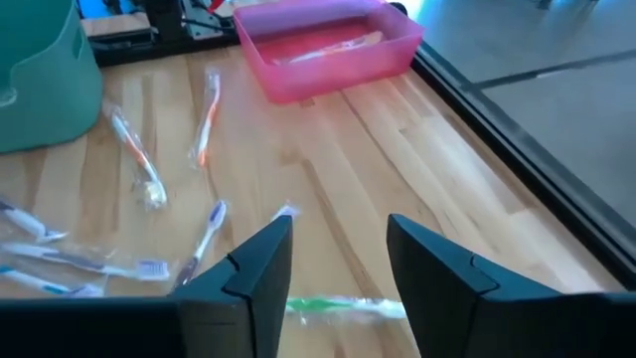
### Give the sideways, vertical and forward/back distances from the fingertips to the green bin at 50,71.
298 mm to the left; 41 mm up; 266 mm forward.

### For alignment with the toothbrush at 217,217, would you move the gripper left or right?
Left.

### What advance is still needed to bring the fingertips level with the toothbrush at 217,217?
204 mm.

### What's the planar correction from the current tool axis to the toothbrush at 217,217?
114 mm to the left; 102 mm down.

